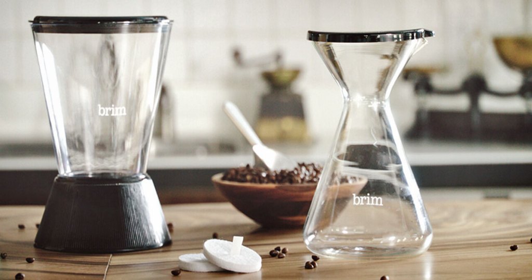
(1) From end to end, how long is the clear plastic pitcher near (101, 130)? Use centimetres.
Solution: 26 cm
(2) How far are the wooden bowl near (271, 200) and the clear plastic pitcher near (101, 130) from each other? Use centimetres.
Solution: 22 cm
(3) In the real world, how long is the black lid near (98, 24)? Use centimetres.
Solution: 15 cm
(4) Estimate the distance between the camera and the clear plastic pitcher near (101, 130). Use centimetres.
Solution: 127 cm
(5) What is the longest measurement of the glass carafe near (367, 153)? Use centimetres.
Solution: 23 cm
